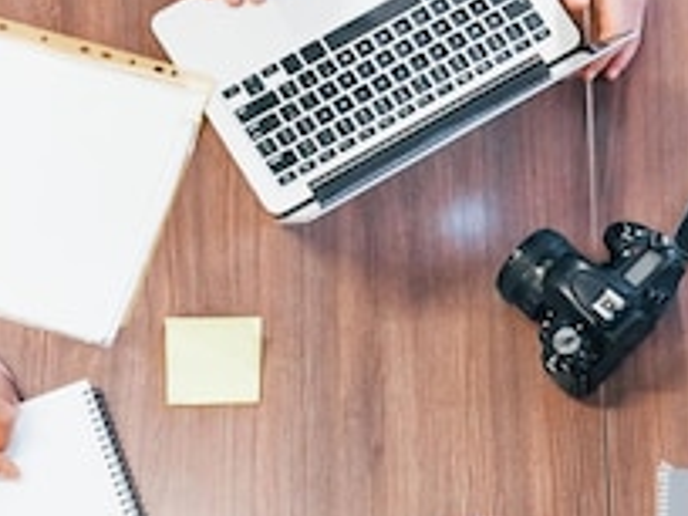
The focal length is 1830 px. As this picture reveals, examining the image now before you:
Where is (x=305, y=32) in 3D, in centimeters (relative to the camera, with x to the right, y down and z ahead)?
(-3, -19, 158)

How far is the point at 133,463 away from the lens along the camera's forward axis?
1.52 m

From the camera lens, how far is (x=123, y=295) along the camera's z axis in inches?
61.0

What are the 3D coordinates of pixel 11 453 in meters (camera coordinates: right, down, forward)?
(-0.26, 0.16, 1.52)

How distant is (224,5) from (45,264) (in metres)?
0.27

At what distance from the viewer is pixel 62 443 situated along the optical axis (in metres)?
1.52

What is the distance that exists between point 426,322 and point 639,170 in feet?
0.72

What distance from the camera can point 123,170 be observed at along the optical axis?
158 centimetres

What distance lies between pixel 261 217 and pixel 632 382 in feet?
1.11

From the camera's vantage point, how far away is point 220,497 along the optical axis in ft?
4.93

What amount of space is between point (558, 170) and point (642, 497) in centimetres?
29

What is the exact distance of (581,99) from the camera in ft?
5.09

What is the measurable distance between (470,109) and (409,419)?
0.26 m

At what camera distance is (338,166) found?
60.1 inches

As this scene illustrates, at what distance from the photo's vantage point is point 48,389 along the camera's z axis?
1538 mm

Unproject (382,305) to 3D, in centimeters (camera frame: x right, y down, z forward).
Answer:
(3, 4, 152)

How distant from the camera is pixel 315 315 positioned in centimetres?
152

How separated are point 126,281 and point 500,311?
1.02 feet
